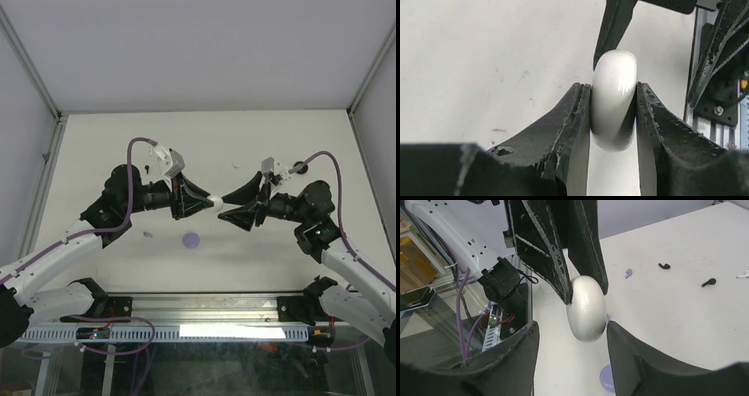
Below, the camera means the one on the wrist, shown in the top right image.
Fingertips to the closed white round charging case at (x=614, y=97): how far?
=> 1.3cm
